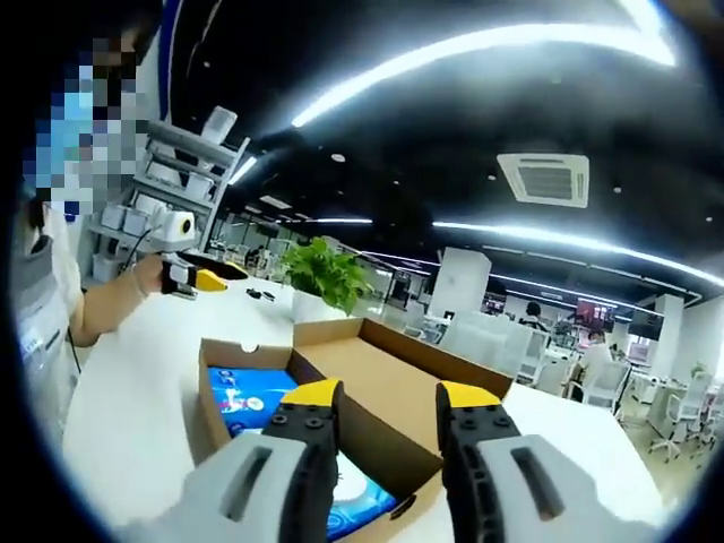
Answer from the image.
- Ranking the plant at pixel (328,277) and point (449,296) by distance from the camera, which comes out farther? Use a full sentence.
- Between the plant at pixel (328,277) and point (449,296), the object deeper in the scene is point (449,296).
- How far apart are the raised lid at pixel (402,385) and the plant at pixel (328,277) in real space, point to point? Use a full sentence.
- The Euclidean distance from the raised lid at pixel (402,385) to the plant at pixel (328,277) measures 0.58 m.
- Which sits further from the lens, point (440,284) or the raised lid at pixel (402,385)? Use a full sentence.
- Of the raised lid at pixel (402,385) and point (440,284), the more remote from the camera is point (440,284).
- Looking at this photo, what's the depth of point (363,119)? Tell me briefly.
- The distance from the camera to point (363,119) is 2.24 m.
